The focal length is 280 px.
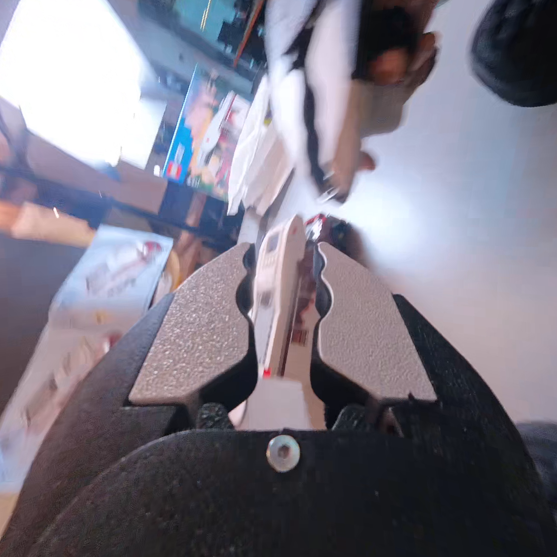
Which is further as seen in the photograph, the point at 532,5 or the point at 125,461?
the point at 532,5

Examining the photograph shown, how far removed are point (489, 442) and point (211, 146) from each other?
0.721 metres

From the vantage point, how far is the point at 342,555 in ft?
0.135

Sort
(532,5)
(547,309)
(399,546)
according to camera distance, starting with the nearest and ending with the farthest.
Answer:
(399,546)
(547,309)
(532,5)

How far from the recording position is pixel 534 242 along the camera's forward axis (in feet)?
0.507

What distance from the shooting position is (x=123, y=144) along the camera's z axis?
0.684 m

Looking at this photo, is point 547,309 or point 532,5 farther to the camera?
point 532,5

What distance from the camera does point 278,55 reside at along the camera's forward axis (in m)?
0.179

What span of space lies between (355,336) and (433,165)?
0.729 ft

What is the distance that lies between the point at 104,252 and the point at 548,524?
0.545 meters

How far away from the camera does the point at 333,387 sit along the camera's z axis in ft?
0.234

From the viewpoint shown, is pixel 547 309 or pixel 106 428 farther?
pixel 547 309

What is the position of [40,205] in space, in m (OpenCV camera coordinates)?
(-2.224, -0.703, 2.593)

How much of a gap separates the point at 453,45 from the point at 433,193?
0.499ft

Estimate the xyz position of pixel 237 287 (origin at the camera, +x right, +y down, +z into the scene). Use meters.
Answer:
(-0.014, 0.002, 0.097)

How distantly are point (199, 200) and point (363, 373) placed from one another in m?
1.949

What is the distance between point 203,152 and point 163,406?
0.694 m

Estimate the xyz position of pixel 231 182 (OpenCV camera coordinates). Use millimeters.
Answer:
(-92, -192, 534)

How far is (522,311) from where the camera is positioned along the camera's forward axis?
0.153m

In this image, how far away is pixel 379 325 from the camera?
0.082m

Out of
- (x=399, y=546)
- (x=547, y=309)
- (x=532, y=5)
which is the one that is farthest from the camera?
(x=532, y=5)

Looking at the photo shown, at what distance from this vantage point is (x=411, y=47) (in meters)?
0.135

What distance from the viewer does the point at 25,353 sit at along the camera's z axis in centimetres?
38.5
